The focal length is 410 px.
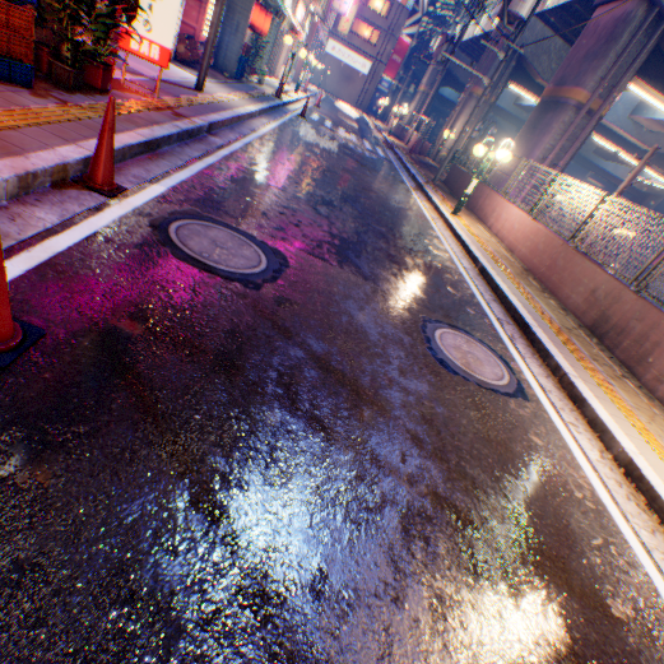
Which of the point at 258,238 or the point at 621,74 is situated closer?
the point at 258,238

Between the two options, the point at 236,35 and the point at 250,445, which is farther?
the point at 236,35

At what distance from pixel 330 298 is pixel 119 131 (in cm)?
348

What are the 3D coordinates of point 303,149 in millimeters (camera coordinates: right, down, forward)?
(-803, -5104, 11933)

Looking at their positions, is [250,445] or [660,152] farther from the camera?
[660,152]

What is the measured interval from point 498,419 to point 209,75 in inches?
586

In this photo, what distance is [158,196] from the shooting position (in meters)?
4.73

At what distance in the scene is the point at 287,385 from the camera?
3.00 m

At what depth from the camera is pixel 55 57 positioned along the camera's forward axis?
5.63m

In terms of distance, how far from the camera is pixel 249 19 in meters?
15.6

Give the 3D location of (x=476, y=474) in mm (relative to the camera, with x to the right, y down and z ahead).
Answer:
(1126, 1126, 3141)

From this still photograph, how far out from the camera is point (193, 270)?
3.74 metres

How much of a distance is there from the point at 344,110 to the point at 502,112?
63.4 feet

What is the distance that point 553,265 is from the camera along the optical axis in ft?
32.7

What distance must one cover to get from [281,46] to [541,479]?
3076cm

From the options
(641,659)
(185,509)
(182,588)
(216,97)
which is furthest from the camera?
(216,97)

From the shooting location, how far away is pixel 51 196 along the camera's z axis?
11.9 feet

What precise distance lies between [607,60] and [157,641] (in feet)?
66.4

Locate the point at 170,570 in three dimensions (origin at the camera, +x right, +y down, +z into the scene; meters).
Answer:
(-0.68, 1.01, 1.64)

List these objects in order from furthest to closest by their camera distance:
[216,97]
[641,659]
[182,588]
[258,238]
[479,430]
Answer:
1. [216,97]
2. [258,238]
3. [479,430]
4. [641,659]
5. [182,588]

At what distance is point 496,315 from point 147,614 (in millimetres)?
6701

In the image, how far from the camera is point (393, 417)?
3.27 meters

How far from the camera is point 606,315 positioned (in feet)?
25.9
